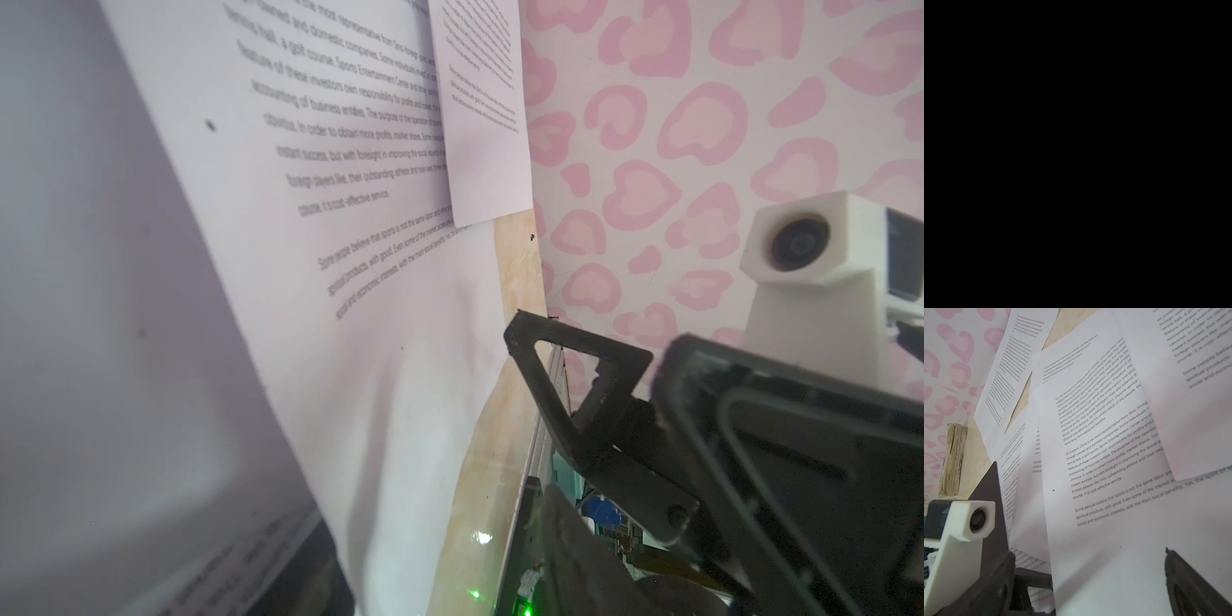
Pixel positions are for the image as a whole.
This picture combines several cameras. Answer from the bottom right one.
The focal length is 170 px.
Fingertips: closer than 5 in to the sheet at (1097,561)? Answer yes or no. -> yes
